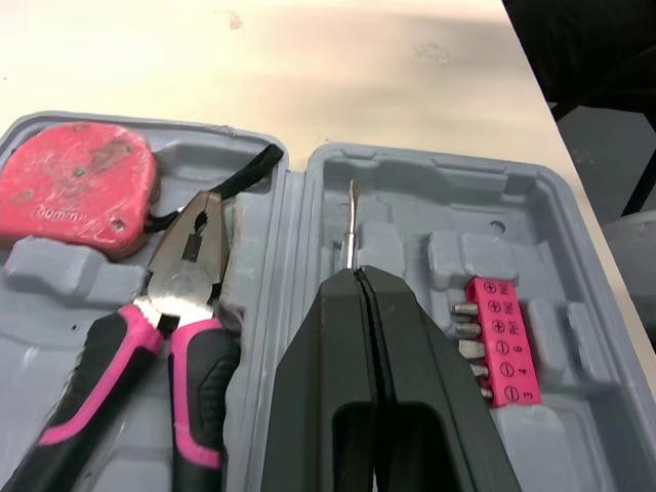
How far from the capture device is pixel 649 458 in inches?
4.79

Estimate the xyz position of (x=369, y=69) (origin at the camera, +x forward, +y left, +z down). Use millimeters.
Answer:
(249, -27, -114)

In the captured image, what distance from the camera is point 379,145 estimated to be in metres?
0.215

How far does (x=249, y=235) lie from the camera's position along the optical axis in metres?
0.157

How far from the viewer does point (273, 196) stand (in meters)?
0.168

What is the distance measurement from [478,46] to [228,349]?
10.81 inches

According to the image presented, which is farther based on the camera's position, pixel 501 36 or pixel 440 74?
pixel 501 36

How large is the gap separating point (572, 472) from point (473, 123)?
0.582 feet

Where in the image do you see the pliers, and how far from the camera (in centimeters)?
(185, 278), 14.3 centimeters

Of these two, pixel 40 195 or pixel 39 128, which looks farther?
pixel 39 128

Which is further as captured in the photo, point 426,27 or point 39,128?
point 426,27

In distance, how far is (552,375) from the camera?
137 mm

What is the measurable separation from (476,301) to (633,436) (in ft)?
0.205

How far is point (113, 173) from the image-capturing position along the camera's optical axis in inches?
6.27

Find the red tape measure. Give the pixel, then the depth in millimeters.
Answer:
(73, 199), 152 millimeters

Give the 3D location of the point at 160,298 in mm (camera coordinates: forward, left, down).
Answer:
(137, 57, 16)

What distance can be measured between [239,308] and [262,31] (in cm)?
20.4

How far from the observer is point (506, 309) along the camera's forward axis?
0.484ft

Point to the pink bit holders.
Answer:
[502, 337]

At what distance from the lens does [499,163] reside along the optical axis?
18.4 cm
